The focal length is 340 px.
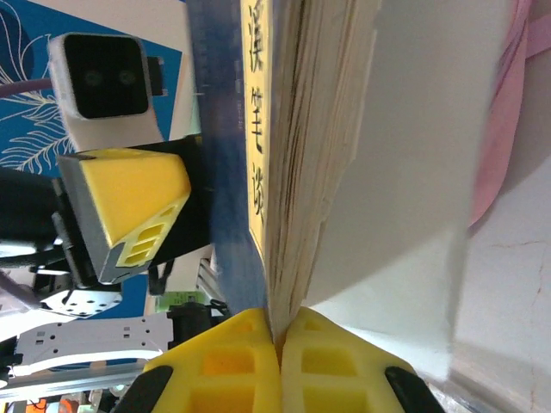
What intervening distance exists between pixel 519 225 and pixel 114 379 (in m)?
0.777

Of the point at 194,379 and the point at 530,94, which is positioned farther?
the point at 530,94

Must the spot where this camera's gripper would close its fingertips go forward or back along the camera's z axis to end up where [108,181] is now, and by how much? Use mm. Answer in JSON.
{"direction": "forward", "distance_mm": 27}

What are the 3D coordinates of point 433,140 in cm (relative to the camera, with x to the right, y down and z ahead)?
(14.1, -5.8, 29.8)

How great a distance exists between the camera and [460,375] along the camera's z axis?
280 millimetres

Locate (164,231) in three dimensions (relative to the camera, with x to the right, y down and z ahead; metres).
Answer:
(-0.047, 0.011, 0.144)

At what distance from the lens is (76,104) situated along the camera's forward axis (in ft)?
0.587

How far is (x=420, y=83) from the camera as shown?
29.8 cm

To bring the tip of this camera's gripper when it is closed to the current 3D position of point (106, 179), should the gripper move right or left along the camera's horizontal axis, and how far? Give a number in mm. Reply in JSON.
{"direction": "left", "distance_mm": 61}

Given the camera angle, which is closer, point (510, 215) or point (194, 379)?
point (194, 379)

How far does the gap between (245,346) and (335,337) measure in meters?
0.020

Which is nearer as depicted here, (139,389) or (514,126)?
(139,389)

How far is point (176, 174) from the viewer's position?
0.127 m

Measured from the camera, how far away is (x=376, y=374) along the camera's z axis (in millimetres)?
61

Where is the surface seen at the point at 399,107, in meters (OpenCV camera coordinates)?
(0.117, -0.092, 0.315)

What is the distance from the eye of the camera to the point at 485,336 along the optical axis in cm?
26.7

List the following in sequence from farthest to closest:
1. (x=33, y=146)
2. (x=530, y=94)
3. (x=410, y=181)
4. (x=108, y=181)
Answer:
(x=33, y=146)
(x=410, y=181)
(x=530, y=94)
(x=108, y=181)

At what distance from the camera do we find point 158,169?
0.413 ft

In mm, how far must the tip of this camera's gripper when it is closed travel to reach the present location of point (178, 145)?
138

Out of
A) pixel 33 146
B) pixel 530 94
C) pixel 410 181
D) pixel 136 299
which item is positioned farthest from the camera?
pixel 136 299

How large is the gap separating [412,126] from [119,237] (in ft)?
0.901

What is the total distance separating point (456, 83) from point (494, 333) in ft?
0.667

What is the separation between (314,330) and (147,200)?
79 mm

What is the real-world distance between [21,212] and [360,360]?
0.228m

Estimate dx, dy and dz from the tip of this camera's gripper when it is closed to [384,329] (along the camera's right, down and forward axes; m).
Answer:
(0.113, 0.094, 0.255)

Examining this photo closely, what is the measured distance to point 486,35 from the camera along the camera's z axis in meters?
0.260

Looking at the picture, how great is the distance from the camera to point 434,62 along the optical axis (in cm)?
28.8
